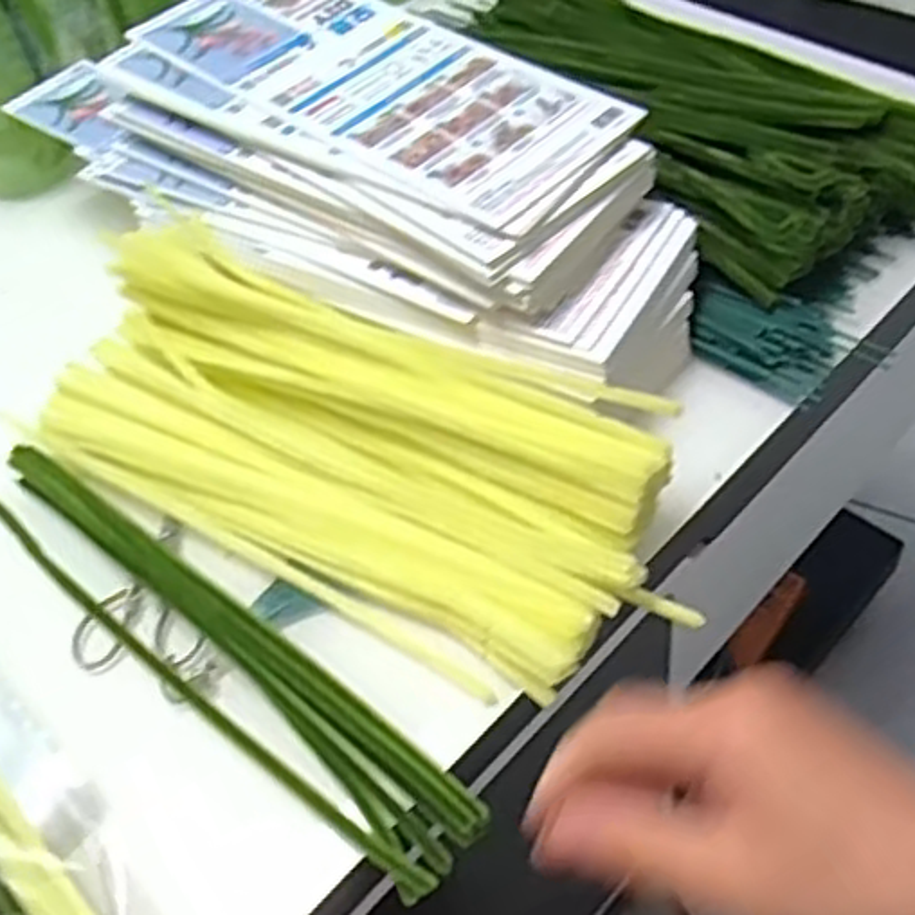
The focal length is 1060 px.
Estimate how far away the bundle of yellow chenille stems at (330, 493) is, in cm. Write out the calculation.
Edges: (61, 377), (703, 622)
Actual size ≈ 31.6 cm
Apparent size = √((703 - 61)² + (622 - 377)²) = 687 px
Distance = focal length · actual size / apparent size = 1060 · 31.6 / 687 = 48.8 cm
